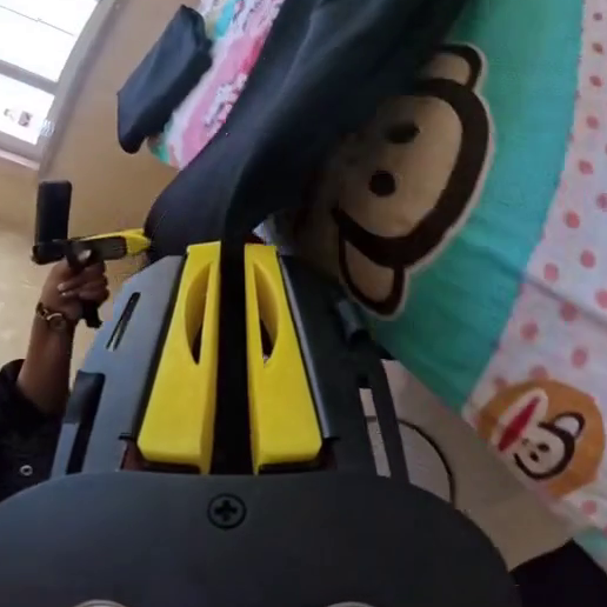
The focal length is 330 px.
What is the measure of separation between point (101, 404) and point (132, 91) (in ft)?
2.934

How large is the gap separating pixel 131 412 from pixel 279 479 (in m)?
0.034

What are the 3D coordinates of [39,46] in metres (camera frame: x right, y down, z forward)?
(-1.144, -1.158, 0.862)

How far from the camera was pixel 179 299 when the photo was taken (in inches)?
3.51

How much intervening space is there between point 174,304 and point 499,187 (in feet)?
0.535

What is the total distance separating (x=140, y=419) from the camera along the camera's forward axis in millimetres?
63

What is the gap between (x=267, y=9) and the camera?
41.1 cm

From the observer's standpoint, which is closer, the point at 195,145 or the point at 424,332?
the point at 424,332

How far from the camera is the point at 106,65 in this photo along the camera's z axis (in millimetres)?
961

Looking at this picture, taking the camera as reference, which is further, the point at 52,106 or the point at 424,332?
the point at 52,106

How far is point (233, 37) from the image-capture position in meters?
0.478

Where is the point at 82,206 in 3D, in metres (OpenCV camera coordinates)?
(-1.007, -0.435, 1.246)

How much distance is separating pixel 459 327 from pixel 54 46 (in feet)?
5.943

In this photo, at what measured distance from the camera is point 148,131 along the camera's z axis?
0.611 metres

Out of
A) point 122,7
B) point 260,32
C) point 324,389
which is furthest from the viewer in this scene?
point 122,7

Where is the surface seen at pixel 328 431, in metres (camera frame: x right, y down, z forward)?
(0.006, 0.027, 0.069)

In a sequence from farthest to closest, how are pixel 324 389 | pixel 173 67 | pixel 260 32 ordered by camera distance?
pixel 173 67, pixel 260 32, pixel 324 389

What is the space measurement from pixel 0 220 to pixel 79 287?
1322 mm

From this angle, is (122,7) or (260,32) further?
(122,7)

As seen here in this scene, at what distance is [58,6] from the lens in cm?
80.2

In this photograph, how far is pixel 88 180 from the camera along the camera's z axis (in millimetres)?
1199

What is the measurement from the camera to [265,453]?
0.063 m

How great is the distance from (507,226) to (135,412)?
173mm
